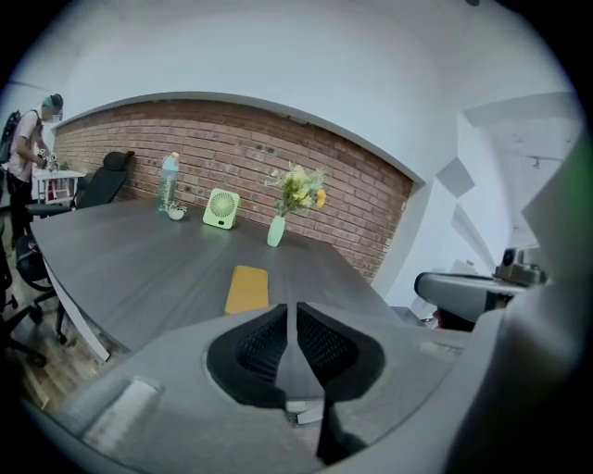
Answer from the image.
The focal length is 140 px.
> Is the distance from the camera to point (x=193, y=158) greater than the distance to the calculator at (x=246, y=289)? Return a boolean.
true
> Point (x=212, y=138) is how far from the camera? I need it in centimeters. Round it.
It's about 69 cm away.
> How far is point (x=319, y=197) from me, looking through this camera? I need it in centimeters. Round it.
Around 50 cm.
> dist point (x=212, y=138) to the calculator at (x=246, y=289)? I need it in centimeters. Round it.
I get 92 cm.
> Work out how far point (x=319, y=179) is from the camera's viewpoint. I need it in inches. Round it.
20 in, roughly.
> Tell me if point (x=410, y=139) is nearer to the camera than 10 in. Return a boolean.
false
